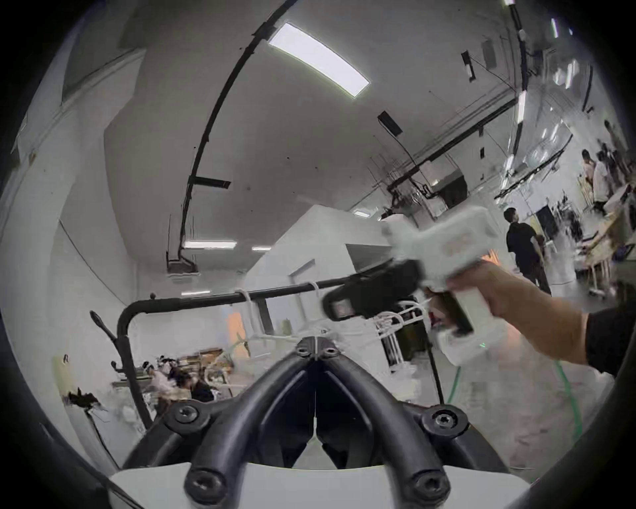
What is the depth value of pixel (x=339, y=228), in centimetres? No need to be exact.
323 cm
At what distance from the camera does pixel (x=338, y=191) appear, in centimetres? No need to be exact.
615 cm
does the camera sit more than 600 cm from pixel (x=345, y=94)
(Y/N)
N
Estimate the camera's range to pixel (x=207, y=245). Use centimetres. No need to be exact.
378 cm
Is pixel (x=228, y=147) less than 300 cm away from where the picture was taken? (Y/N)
N
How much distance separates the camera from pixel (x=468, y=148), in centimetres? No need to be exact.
397 cm
